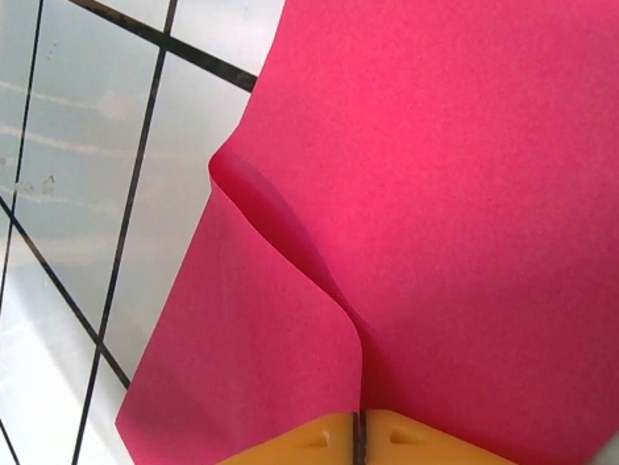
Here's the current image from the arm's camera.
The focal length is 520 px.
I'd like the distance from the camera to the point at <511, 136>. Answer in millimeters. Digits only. 74
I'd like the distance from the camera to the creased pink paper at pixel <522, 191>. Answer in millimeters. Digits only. 73
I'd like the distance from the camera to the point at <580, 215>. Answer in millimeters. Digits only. 67
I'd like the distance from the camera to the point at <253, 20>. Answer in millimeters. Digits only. 119
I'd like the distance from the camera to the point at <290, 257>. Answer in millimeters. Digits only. 108
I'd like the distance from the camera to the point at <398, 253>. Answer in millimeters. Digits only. 89
